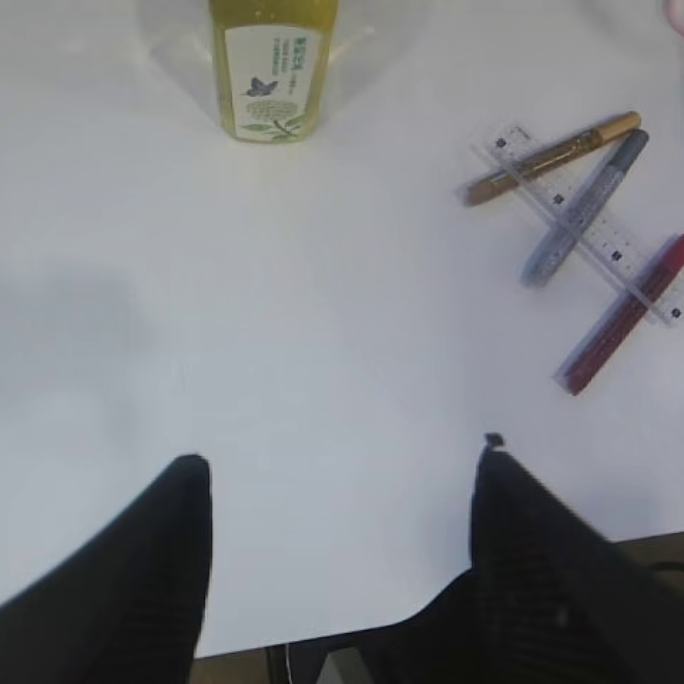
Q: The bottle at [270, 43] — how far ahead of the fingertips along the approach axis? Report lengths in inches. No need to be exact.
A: 9 inches in the pointing direction.
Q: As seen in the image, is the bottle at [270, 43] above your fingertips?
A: Yes.
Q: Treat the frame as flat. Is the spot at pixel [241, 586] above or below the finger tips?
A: In the frame, the spot at pixel [241, 586] is below the finger tips.
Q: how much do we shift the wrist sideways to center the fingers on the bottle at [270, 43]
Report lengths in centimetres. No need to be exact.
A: Close to 3 centimetres left.
